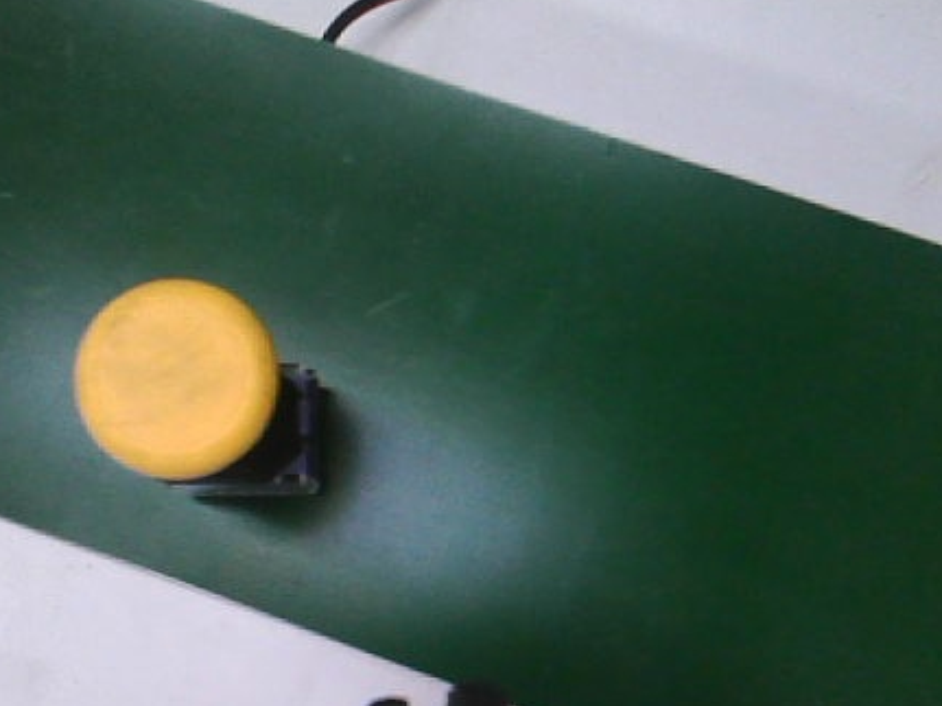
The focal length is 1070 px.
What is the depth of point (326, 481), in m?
0.272
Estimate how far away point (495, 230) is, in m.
0.278
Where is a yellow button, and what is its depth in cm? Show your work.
Position in the image: (175, 357)
Opposite edges: (75, 380), (278, 380)
Size in pixels = 278 - 75 = 203 px
Physical size ≈ 3.5 cm
Depth = focal length × physical size / size in pixels = 1070 × 3.5 / 203 = 18.4 cm
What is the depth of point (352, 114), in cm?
28.2
